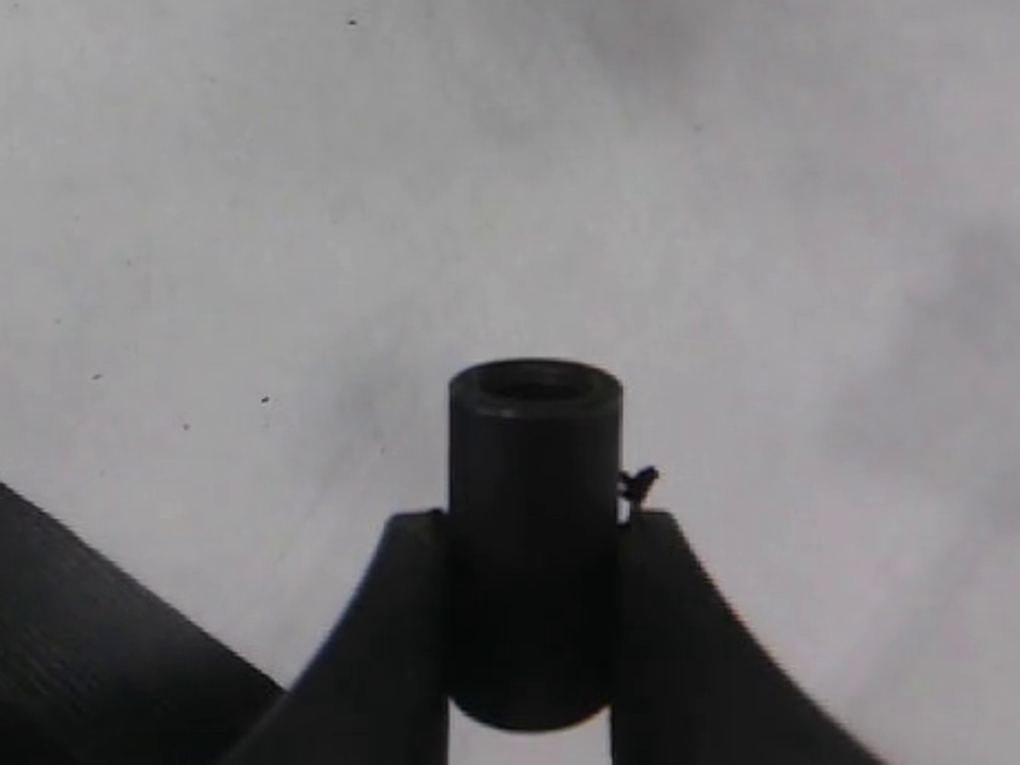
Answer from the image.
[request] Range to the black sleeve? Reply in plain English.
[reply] The range from the camera to the black sleeve is 4.1 inches.
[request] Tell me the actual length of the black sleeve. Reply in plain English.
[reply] The maximum extent of the black sleeve is roughly 1.4 inches.
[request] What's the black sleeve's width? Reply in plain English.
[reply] The width across the black sleeve works out to 0.7 inches.
